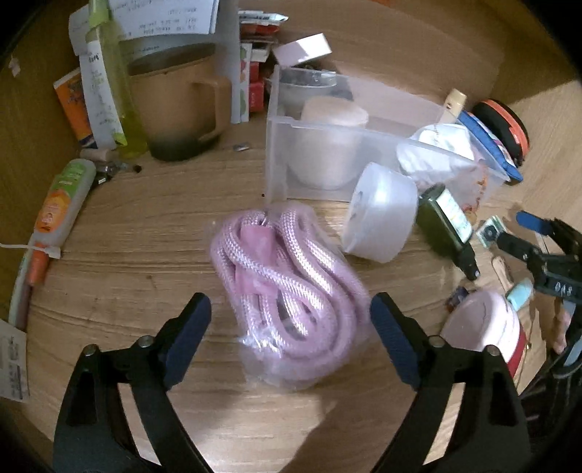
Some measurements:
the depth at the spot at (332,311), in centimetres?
10.7 cm.
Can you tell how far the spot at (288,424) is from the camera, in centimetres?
8.8 cm.
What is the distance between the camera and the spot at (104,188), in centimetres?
16.7 cm.
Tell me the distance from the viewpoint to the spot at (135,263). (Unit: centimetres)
13.1 cm.
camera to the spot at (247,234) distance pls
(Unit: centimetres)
12.1 cm.
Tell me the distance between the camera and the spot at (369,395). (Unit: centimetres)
10.0 cm.
